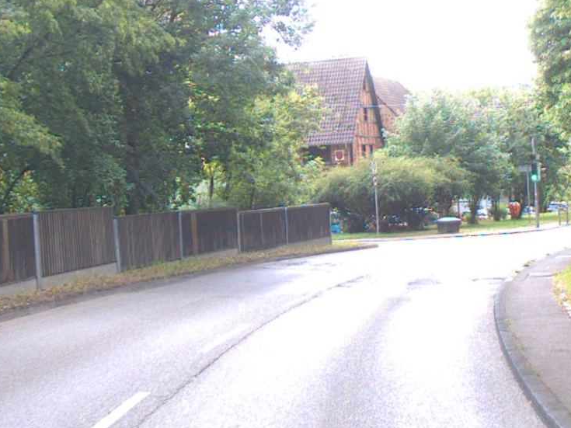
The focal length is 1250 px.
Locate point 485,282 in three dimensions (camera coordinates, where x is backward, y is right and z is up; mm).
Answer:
(-24760, 3955, -1290)

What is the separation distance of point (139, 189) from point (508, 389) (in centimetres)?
1870

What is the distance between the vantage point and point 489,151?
68190mm

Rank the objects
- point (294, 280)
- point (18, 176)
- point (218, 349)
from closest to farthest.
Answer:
1. point (218, 349)
2. point (18, 176)
3. point (294, 280)

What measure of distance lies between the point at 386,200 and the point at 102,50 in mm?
37693

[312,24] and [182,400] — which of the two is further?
[312,24]

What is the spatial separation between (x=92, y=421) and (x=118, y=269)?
14.5 meters

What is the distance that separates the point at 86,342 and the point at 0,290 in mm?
3952

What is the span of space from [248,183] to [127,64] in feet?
51.8

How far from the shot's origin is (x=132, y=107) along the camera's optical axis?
28.7 m

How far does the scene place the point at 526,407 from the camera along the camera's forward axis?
998 centimetres

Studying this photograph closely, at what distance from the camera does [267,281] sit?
82.0 ft

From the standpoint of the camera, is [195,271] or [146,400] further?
[195,271]

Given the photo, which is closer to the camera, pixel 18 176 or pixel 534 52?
pixel 18 176

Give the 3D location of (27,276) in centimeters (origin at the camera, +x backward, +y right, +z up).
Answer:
(-1919, -392, -90)

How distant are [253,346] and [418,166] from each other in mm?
47665

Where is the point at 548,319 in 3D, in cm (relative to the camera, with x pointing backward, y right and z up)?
(-1601, 338, -129)

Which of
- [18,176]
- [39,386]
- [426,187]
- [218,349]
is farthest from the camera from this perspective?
[426,187]

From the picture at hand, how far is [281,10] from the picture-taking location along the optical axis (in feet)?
98.0

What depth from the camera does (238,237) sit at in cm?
3113

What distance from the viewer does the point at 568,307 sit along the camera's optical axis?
1767 centimetres

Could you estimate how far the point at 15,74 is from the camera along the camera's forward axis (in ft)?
77.3

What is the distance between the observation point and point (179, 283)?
80.8ft
